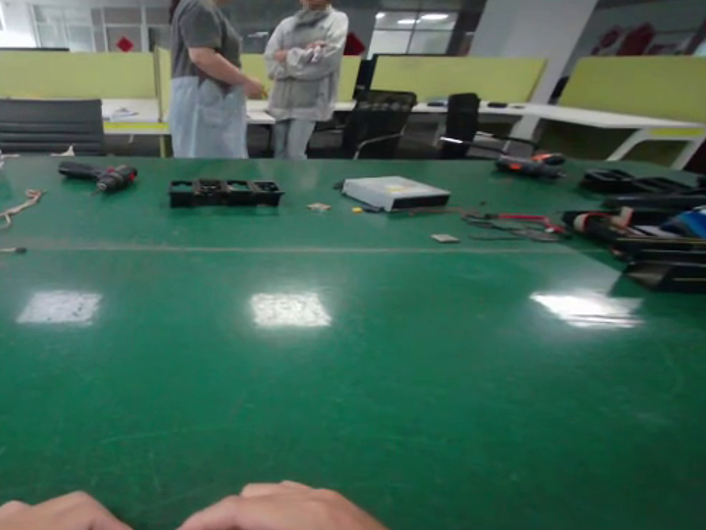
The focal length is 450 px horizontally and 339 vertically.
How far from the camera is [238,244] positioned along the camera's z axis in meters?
0.743

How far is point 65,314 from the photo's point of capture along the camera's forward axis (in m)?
0.454

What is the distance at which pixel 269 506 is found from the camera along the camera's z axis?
232 millimetres

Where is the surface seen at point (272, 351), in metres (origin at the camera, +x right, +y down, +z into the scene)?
(-0.081, 0.120, 0.468)

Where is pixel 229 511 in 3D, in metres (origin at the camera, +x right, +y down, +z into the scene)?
(-0.063, 0.176, 0.228)

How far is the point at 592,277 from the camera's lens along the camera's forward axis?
0.828 metres

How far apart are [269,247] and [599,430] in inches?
19.36

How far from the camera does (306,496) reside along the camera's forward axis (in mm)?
242

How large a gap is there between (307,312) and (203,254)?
0.232 m

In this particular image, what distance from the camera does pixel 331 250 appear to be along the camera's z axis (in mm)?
769

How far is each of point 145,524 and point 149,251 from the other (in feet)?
1.677

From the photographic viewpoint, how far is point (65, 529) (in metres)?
0.200

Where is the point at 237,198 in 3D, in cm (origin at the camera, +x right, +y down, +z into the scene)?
(-23.6, -18.8, 93.9)

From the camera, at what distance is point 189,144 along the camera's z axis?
6.630ft

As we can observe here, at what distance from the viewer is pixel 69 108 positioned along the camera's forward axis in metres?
1.658
